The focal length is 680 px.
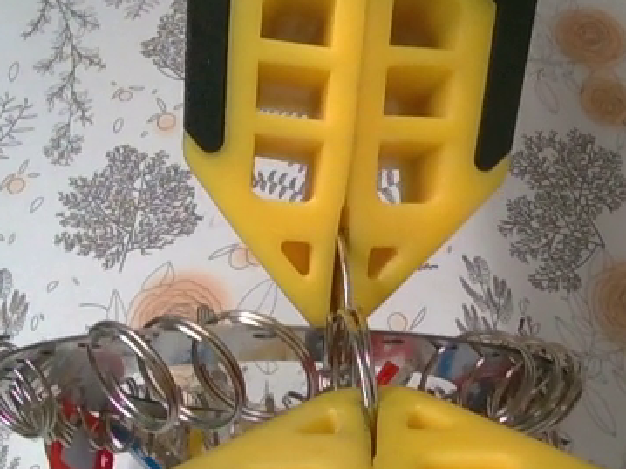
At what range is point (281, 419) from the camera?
0.274ft

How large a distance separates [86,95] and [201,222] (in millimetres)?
91

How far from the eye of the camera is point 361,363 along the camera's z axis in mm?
97

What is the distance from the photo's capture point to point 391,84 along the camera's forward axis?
10.4 centimetres

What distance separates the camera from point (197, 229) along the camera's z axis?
0.305 meters

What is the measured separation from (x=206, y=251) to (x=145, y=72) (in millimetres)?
102

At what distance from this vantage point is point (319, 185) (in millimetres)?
105

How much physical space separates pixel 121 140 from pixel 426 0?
24.8 cm

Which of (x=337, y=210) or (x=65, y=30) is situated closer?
(x=337, y=210)

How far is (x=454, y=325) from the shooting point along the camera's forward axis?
0.287 metres

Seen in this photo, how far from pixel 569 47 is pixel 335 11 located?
0.943 feet

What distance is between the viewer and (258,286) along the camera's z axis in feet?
0.966

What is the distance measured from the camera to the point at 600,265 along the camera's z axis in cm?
29.6

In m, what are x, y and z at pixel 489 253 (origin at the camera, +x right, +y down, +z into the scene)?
(0.078, 0.008, 0.299)

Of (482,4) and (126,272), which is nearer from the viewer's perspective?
(482,4)

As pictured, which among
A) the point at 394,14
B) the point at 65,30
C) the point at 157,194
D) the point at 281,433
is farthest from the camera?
the point at 65,30

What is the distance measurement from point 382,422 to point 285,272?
0.034 meters

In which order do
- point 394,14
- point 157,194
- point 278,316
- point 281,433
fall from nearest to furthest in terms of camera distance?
point 281,433 < point 394,14 < point 278,316 < point 157,194

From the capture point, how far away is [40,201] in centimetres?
31.1

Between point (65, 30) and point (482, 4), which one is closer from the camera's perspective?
point (482, 4)

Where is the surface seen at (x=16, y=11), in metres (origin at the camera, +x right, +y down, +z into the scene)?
(-0.154, -0.116, 0.354)

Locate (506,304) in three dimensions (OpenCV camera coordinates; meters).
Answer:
(0.083, 0.030, 0.290)

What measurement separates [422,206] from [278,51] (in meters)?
0.033
